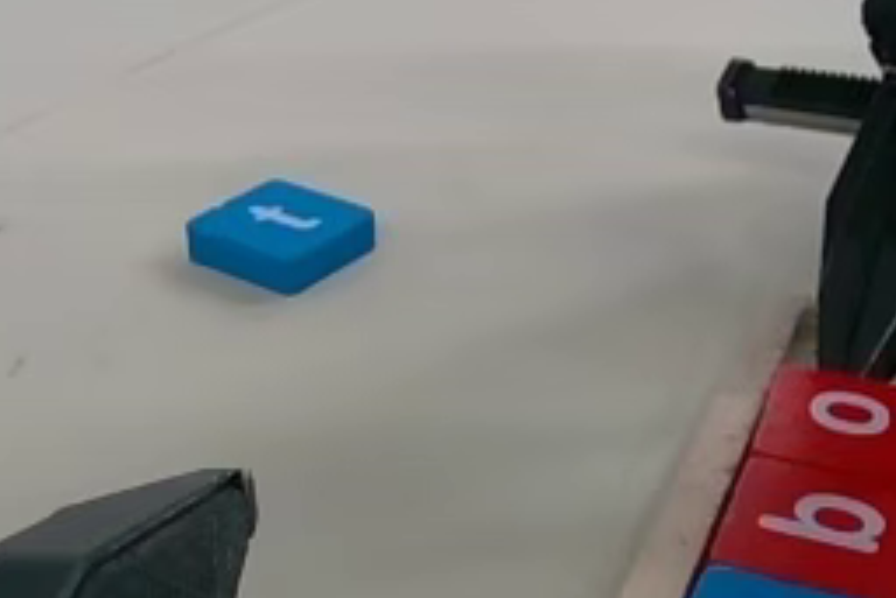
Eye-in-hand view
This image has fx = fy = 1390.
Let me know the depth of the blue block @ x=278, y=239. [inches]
12.2 in
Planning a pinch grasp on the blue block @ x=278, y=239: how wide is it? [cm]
3.5 cm
